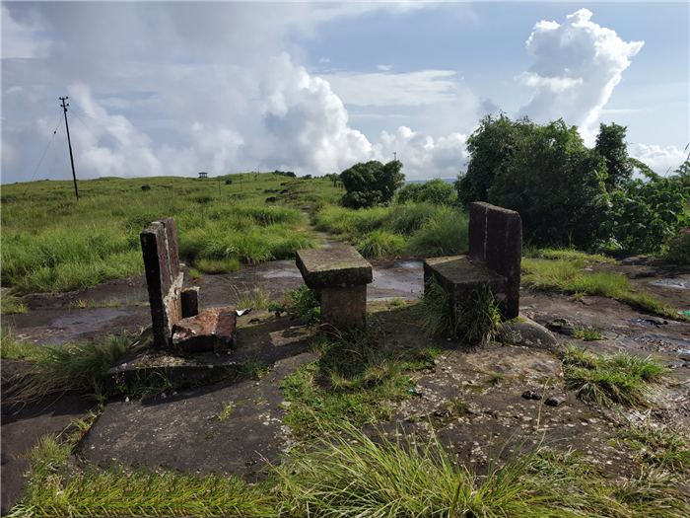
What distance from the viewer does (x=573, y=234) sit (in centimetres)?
1058

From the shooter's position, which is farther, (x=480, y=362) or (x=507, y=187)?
(x=507, y=187)

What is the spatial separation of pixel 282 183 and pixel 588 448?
120 ft

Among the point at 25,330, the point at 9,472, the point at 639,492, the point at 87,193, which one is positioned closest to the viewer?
the point at 639,492

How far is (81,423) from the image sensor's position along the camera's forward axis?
3.07 meters

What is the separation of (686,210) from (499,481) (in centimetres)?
1019

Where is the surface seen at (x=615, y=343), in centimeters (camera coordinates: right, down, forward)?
(276, 86, 425)

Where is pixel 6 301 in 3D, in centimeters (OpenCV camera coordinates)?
(-535, 67, 659)

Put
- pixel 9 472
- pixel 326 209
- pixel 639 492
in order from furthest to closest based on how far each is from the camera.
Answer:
1. pixel 326 209
2. pixel 9 472
3. pixel 639 492

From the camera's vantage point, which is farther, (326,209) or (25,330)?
(326,209)

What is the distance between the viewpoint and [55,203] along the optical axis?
18.5m

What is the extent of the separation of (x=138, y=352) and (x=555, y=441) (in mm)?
3334

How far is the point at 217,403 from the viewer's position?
3.22 m

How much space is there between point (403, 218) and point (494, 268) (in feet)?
26.2

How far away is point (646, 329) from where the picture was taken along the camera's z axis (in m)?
4.78

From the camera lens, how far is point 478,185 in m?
13.6

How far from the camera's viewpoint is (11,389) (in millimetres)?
3604

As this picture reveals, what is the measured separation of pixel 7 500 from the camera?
2.28 metres

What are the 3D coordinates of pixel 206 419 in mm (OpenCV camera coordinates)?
(-1004, 1165, 3020)

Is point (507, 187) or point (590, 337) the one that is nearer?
point (590, 337)

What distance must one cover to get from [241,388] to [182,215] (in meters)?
11.0

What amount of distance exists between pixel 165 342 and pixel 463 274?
118 inches

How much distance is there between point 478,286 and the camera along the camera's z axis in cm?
422
